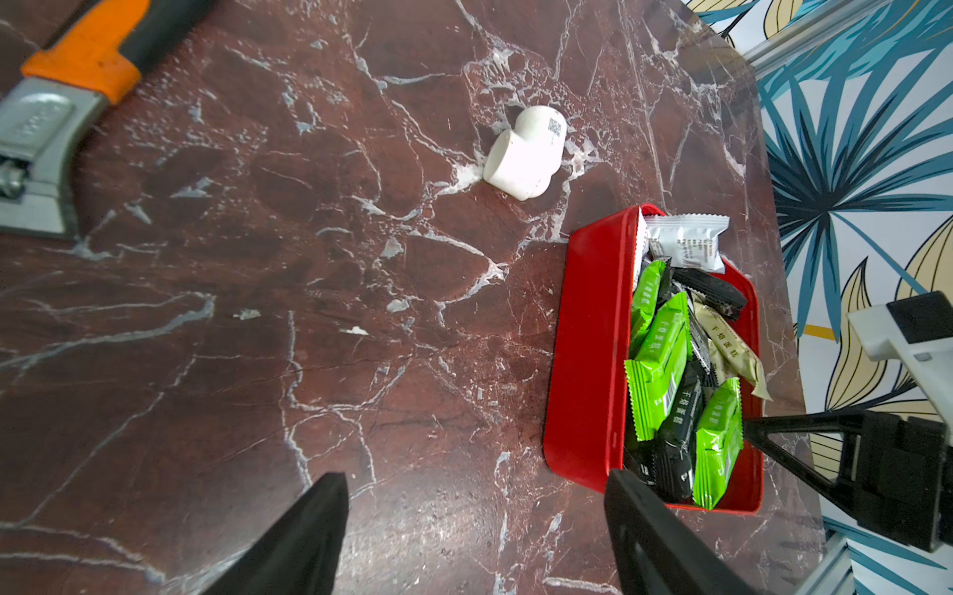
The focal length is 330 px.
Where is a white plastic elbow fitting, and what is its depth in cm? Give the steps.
Position in the image: (524, 159)
Edges: (506, 192), (553, 108)
Span in pixels = √((553 - 506)² + (192 - 108)²) = 96 px
True span ≈ 6.3 cm
Depth = focal length × true span / span in pixels = 330 × 6.3 / 96 = 21.7 cm
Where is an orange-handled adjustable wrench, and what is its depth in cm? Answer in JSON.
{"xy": [117, 35], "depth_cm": 13.4}
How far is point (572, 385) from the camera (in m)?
0.226
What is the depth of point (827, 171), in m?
0.523
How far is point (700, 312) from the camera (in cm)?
26.6
